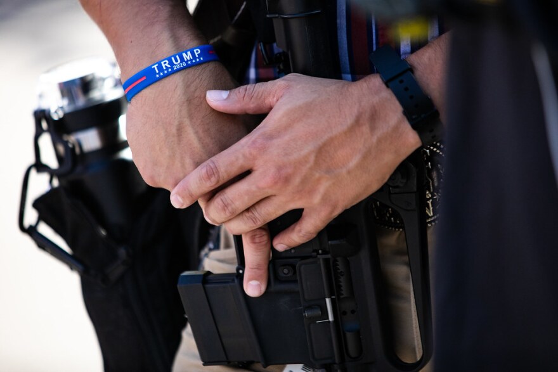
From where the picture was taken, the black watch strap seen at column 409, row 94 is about 23.9 in away.
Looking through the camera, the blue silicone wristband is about 27.1 in away.
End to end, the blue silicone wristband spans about 2.7 in.
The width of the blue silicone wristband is 0.5 in.
